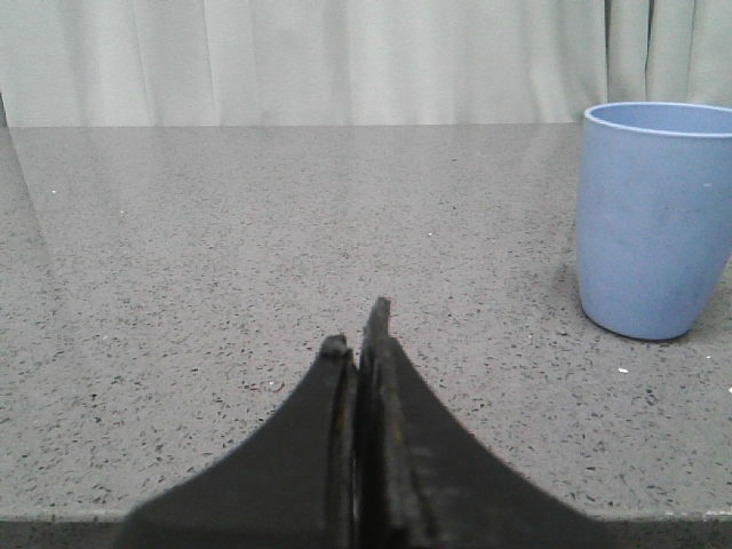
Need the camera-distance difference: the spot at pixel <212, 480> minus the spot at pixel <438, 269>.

about -29.3 cm

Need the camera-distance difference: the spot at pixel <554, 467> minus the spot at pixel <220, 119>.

about -55.9 cm

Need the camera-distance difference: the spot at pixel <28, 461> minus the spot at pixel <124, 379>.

about -4.6 cm

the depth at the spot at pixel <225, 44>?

about 72.1 cm

